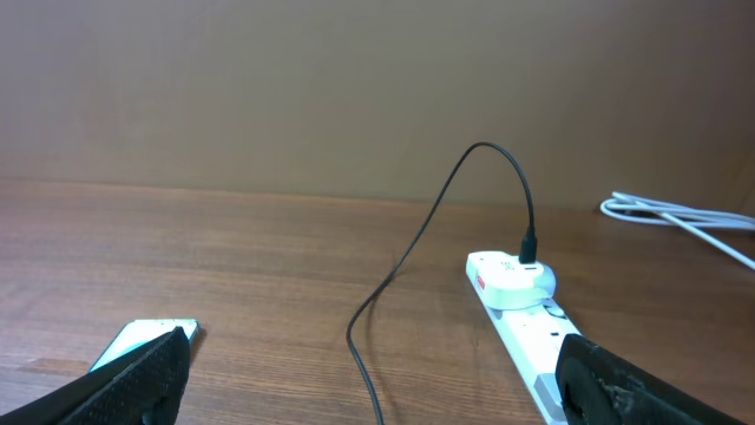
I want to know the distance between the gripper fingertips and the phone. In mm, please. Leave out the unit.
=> 333
